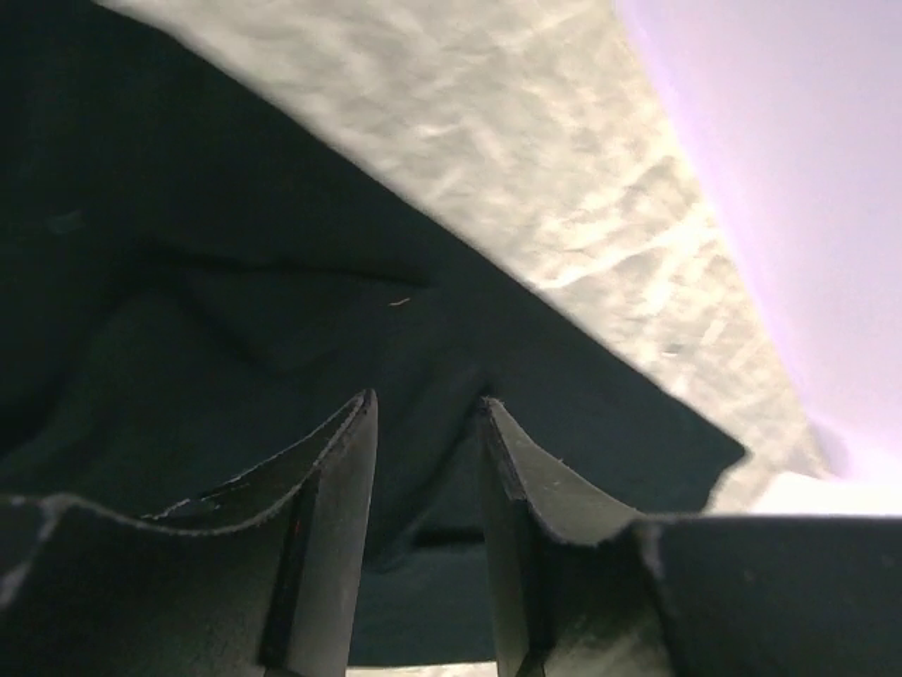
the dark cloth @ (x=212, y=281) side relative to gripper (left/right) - left
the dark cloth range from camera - 22.6 centimetres
